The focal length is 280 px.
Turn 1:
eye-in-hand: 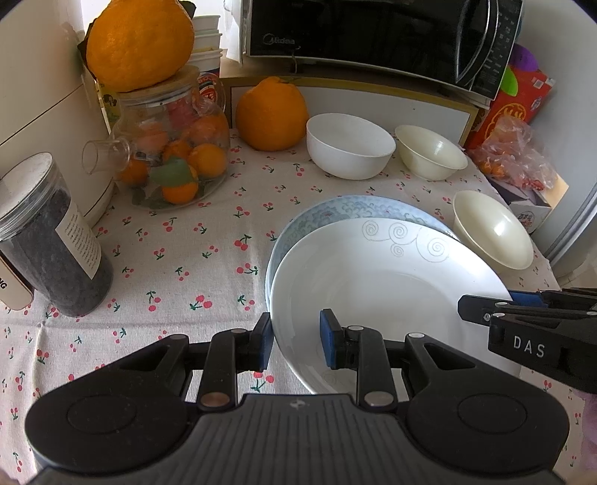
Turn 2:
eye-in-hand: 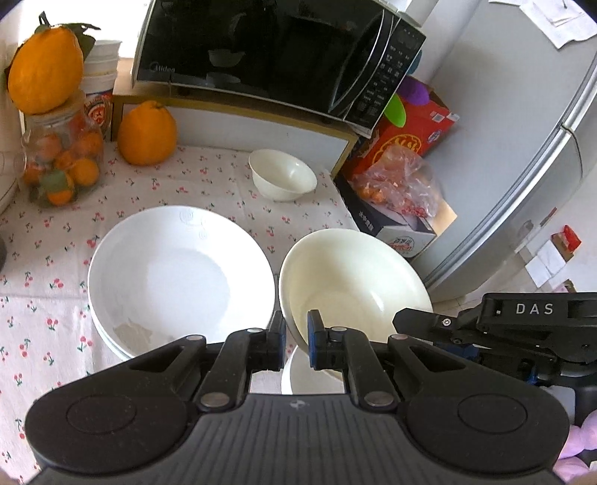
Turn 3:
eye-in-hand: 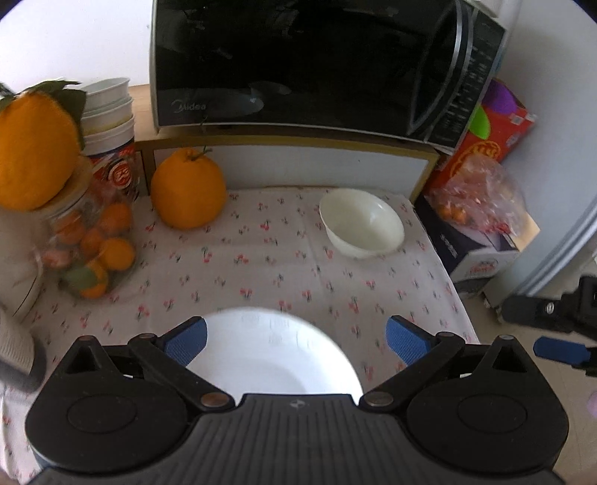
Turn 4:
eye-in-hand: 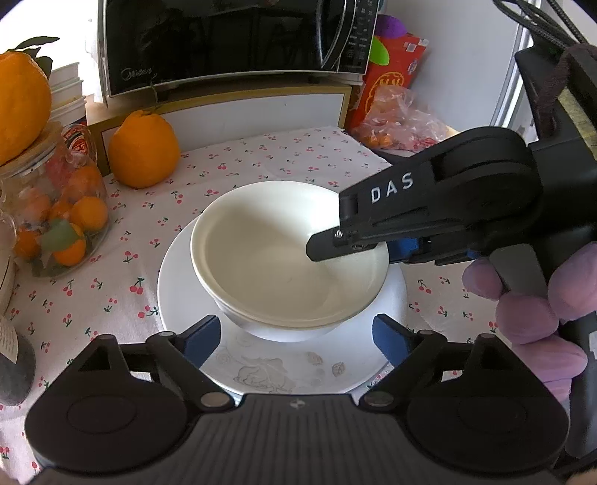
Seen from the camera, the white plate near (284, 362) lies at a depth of sixteen centimetres.
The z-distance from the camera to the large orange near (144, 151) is twenty-seven centimetres.
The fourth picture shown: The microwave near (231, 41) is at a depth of twenty-nine centimetres.
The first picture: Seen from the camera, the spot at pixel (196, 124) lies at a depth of twenty-four centimetres.
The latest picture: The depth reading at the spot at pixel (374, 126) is sixty-five centimetres.
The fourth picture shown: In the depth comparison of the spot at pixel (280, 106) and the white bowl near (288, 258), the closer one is the white bowl near (288, 258).
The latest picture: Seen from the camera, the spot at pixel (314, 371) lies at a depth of sixteen centimetres.
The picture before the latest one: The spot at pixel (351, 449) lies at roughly four centimetres from the camera.
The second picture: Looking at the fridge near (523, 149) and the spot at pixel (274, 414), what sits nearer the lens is the spot at pixel (274, 414).
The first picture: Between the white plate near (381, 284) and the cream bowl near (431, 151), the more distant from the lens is the cream bowl.
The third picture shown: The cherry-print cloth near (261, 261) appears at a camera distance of thirty-two centimetres.
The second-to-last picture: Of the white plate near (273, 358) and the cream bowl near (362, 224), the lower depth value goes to the white plate.
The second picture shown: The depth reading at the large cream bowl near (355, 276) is twenty centimetres.
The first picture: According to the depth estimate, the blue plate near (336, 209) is twenty-three centimetres from the camera.
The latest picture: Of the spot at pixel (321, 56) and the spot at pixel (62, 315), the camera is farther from the spot at pixel (321, 56).
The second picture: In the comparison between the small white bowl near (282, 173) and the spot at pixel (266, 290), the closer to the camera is the spot at pixel (266, 290).
